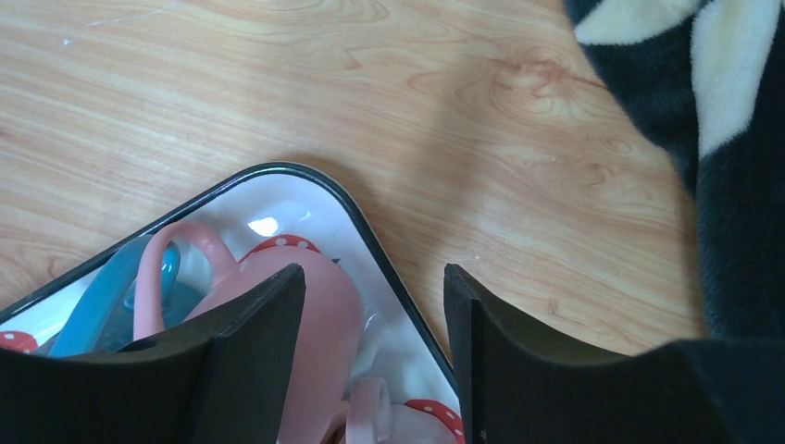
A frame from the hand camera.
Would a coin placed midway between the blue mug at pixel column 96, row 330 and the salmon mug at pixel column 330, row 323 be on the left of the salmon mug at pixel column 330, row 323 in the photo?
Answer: Yes
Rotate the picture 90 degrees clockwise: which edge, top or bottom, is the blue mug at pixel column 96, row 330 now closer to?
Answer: Top
